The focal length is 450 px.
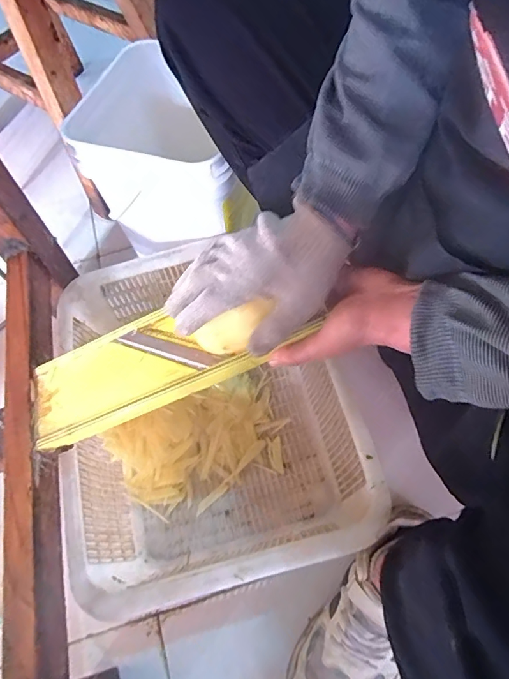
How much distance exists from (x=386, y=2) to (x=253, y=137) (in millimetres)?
171

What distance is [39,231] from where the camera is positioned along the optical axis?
63.6cm

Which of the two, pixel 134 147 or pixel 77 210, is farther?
pixel 77 210

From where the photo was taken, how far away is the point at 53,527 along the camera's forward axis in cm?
47.6

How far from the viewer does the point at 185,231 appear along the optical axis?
2.296 ft

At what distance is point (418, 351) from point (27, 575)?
39.6 cm

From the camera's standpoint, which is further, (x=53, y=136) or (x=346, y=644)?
(x=53, y=136)

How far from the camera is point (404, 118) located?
1.088 feet

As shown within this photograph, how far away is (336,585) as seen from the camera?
54.6cm

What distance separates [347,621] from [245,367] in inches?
11.13

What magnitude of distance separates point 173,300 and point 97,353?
5.28 inches

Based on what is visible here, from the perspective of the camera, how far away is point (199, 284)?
1.344 ft

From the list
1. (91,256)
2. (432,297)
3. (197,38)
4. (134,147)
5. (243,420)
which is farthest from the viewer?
(91,256)

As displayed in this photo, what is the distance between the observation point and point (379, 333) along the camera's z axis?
0.373 metres

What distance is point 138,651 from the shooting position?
1.774ft

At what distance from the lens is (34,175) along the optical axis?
0.960m

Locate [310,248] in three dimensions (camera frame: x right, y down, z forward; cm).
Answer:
(4.7, -7.6, 37.5)

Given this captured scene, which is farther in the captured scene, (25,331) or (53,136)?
(53,136)

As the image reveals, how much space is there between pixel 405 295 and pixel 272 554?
29.6cm

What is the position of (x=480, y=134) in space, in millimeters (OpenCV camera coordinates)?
(140, -126, 279)

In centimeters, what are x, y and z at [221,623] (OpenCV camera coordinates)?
(-4.0, 34.3, 54.6)

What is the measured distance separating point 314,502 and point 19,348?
0.420 m

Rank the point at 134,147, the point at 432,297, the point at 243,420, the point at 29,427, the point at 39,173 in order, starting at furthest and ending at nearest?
1. the point at 39,173
2. the point at 134,147
3. the point at 243,420
4. the point at 29,427
5. the point at 432,297
